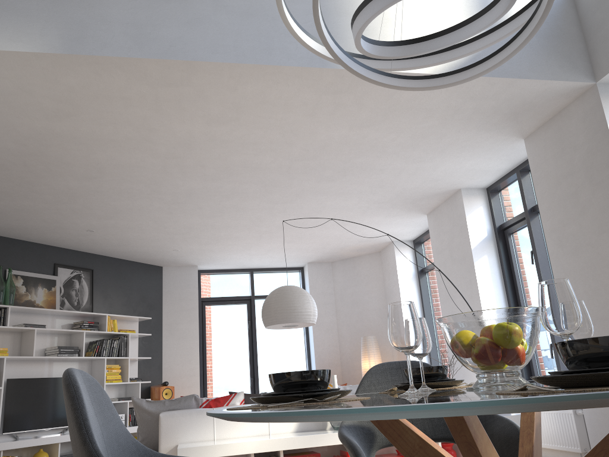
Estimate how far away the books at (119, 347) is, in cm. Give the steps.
Edges: (119, 335), (119, 356)
Actual span ≈ 31.0 cm
Span in pixels = 356 − 335 = 21 px
Focal length ≈ 530 px
Depth = focal length × actual span / span in pixels = 530 × 31.0 / 21 = 782.4 cm
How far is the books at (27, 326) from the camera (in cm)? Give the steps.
Edges: (13, 325), (46, 326)
Actual span ≈ 41.9 cm
Span in pixels = √((46 − 13)² + (326 − 325)²) = 33 px
Depth = focal length × actual span / span in pixels = 530 × 41.9 / 33 = 672.9 cm
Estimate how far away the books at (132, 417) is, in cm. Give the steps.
Edges: (132, 407), (132, 426)
Actual span ≈ 27.3 cm
Span in pixels = 426 − 407 = 19 px
Depth = focal length × actual span / span in pixels = 530 × 27.3 / 19 = 761.5 cm
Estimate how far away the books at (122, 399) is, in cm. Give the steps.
Edges: (111, 399), (131, 398)
Actual span ≈ 29.7 cm
Span in pixels = √((131 − 111)² + (399 − 398)²) = 20 px
Depth = focal length × actual span / span in pixels = 530 × 29.7 / 20 = 787.0 cm
